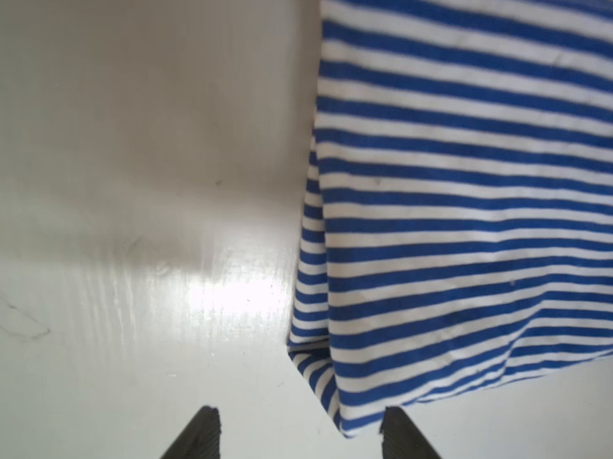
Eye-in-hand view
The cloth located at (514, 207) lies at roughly 12.6cm from the camera.
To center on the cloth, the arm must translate right.
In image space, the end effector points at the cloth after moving up.
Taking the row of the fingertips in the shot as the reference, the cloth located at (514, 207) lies above it.
